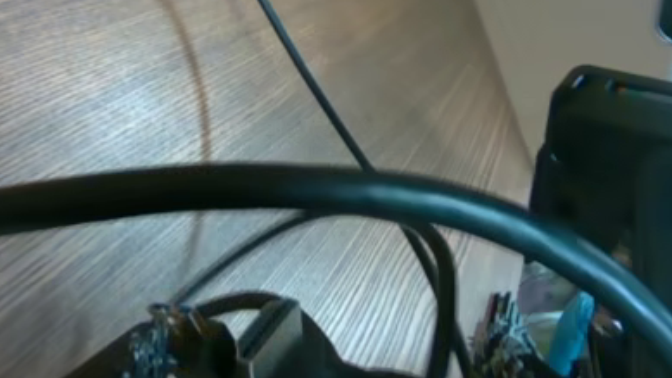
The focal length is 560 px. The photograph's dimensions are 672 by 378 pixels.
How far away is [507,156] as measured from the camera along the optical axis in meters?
0.847

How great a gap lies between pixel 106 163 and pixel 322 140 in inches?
7.47

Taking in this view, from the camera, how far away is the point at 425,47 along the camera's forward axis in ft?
2.138

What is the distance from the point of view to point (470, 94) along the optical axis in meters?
0.760

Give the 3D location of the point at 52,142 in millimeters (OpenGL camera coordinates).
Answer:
(-122, 20, -238)

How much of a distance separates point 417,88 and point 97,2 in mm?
389

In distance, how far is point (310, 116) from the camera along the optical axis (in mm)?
414

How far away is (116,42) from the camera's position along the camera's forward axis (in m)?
0.276

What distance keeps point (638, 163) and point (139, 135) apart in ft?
0.743

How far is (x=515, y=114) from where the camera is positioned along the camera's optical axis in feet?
3.111

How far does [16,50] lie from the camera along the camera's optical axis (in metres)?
0.231

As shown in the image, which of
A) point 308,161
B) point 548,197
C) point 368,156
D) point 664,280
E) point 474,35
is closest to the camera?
point 664,280

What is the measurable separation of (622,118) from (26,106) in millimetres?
222

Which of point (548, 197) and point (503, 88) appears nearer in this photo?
point (548, 197)

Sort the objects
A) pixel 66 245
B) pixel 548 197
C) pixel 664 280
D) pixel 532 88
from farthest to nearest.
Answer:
pixel 532 88 → pixel 66 245 → pixel 548 197 → pixel 664 280

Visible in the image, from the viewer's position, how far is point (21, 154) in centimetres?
22.6

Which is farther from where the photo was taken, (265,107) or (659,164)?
(265,107)

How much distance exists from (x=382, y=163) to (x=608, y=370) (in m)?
0.372

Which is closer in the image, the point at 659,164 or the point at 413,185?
the point at 413,185

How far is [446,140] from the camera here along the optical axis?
2.117 feet

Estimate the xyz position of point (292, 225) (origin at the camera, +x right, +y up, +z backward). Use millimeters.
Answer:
(-28, -23, -370)

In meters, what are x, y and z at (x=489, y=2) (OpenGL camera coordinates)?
(0.243, 0.295, -0.872)

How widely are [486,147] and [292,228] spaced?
471mm
